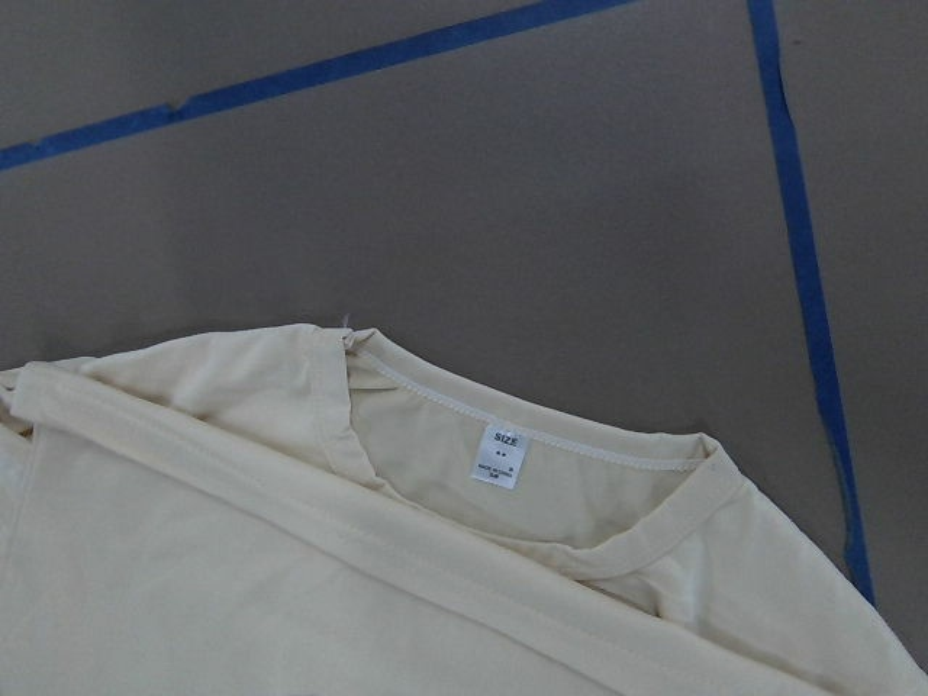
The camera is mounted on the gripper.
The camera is 30.0 cm above the work surface.
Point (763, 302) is 0.0 cm above the work surface.
